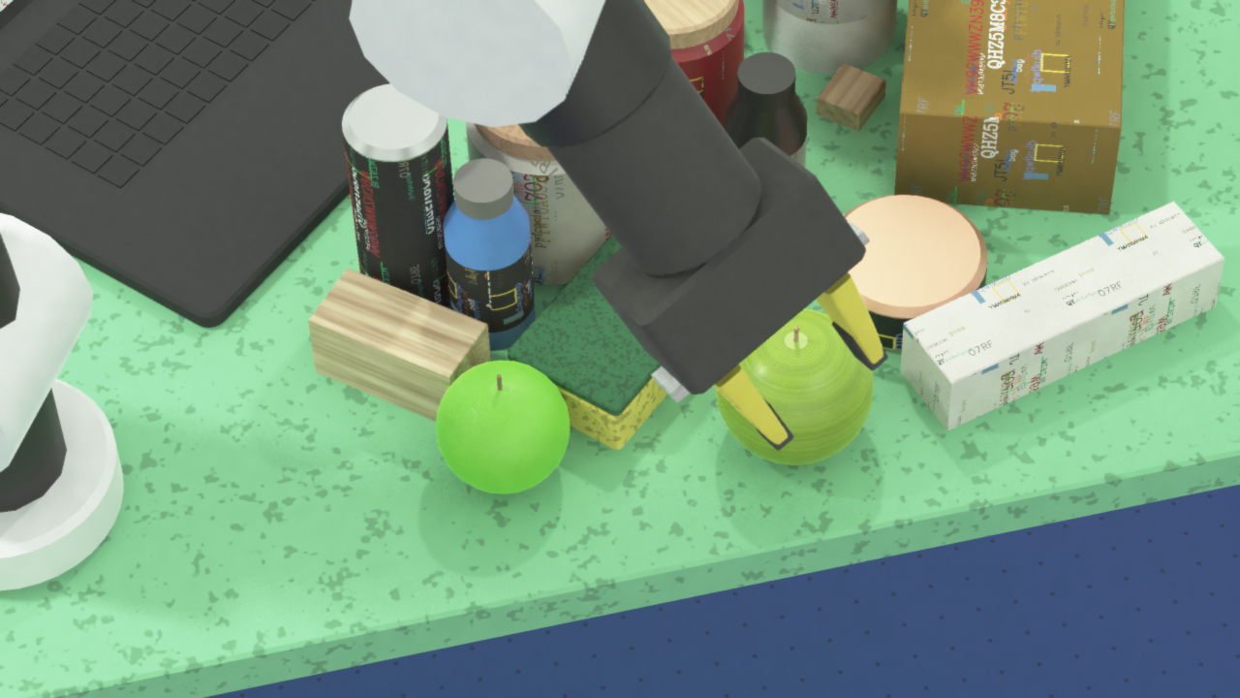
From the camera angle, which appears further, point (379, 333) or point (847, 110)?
point (847, 110)

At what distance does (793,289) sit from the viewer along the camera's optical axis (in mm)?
1364

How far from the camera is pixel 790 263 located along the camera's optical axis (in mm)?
1359

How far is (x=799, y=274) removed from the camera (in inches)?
53.64

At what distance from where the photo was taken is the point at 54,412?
1649 millimetres

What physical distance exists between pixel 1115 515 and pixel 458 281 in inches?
46.82

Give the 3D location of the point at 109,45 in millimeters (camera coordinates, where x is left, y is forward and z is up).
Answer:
(288, 1888, 171)

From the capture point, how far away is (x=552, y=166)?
1710mm

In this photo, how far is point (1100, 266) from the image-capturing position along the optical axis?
1.73 metres

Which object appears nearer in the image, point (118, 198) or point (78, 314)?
point (78, 314)

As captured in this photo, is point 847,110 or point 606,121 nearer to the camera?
point 606,121

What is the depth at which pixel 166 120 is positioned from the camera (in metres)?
1.85

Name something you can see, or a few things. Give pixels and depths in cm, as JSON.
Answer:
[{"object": "bottle", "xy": [489, 252], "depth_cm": 169.9}, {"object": "can", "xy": [914, 260], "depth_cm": 174.6}]

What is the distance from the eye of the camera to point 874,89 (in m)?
1.85

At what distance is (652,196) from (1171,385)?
500mm

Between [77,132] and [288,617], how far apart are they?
34.4 centimetres

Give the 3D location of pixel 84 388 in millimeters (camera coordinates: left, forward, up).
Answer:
(279, 1748, -20)

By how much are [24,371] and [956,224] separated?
49.9 cm
